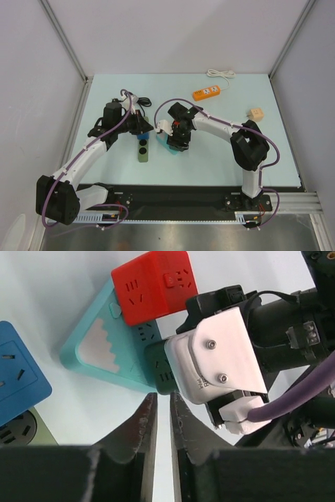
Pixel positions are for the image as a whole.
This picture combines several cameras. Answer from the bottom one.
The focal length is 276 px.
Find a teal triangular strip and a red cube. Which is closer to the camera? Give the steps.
Teal triangular strip: pixel (103, 354), depth ~ 27.4 cm
Red cube: pixel (153, 287), depth ~ 24.7 cm
Compare the depths: 24.7 < 27.4
Closer: red cube
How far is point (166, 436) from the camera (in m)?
0.360
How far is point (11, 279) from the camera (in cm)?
26.2
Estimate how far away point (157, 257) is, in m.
0.242
